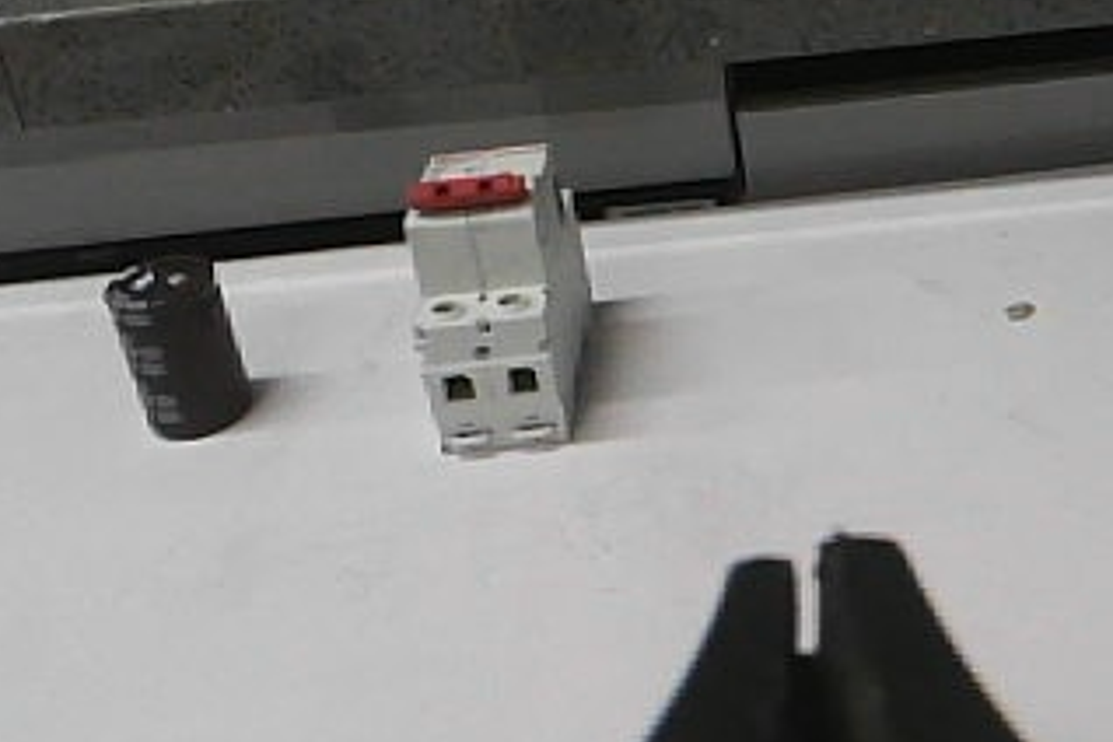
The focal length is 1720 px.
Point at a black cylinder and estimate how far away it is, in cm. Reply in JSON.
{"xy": [169, 313], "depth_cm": 48.2}
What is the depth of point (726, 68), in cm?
58.2
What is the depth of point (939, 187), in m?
0.59
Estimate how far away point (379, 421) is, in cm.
49.7
